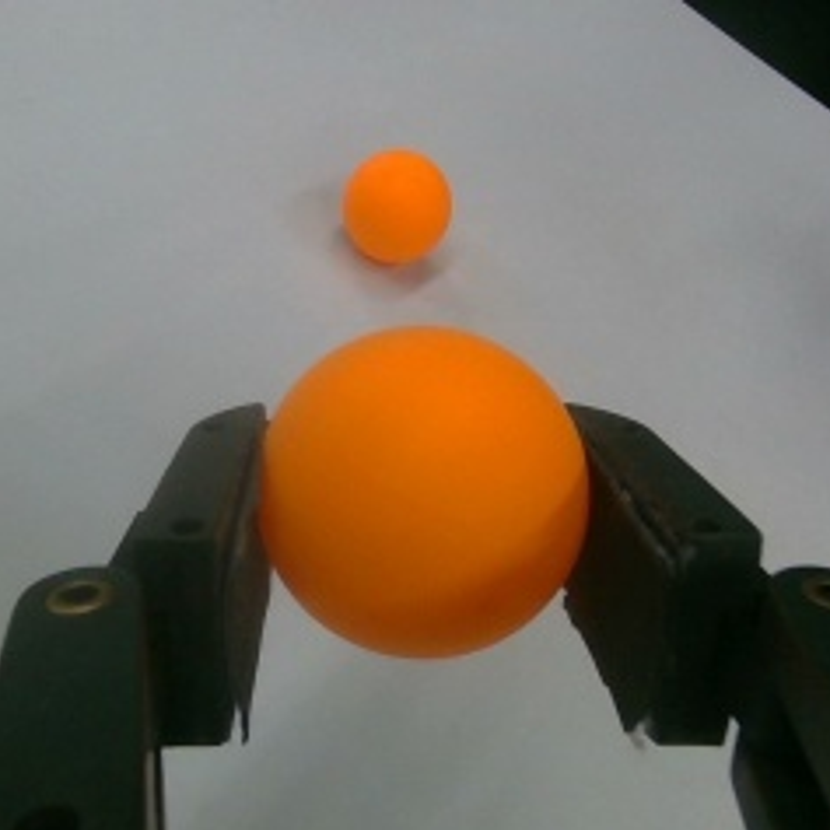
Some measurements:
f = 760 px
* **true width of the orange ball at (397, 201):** 3.7 cm.
